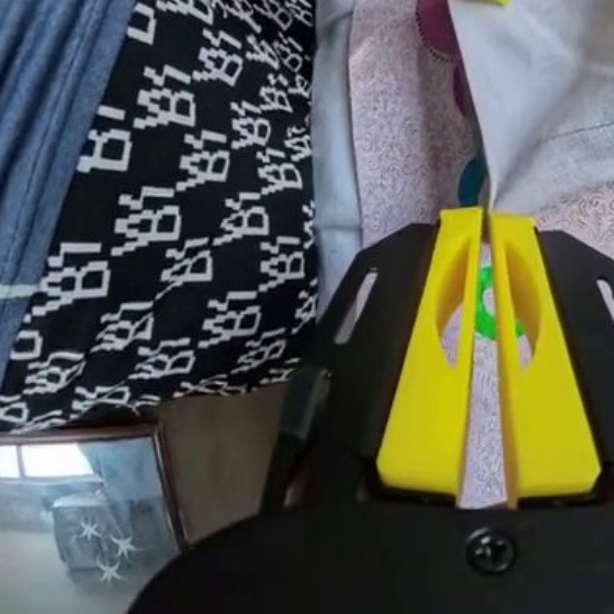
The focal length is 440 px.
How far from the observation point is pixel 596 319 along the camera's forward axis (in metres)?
0.071

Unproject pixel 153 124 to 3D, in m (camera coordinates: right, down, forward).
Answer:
(-0.082, -0.085, 0.210)

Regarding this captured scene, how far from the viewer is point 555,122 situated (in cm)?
16.6

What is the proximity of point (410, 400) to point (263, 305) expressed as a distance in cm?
22.3

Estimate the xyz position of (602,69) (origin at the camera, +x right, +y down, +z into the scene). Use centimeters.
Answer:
(13.2, -10.9, 14.8)

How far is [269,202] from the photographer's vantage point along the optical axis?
0.274 metres

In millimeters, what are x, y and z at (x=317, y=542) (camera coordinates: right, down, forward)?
(-1, 31, 56)

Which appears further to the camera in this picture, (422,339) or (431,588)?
(422,339)

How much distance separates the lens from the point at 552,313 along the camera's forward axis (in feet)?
0.249

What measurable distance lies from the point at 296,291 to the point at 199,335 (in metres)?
0.070

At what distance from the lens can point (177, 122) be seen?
22.1 cm

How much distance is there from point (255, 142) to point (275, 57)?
7.1cm

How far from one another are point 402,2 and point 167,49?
156 mm

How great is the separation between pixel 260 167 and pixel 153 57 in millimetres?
93

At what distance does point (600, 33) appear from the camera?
14.7 centimetres

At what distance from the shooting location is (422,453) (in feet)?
0.216

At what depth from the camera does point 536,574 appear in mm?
44

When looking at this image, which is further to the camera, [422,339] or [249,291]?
[249,291]

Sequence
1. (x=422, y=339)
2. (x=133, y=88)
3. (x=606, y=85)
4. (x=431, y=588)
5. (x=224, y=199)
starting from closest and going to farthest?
(x=431, y=588)
(x=422, y=339)
(x=606, y=85)
(x=133, y=88)
(x=224, y=199)

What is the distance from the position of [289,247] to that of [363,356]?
21.4 cm

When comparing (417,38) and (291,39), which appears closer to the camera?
(417,38)

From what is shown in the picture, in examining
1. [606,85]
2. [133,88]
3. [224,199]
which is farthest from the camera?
[224,199]

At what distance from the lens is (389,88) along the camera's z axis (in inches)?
9.70
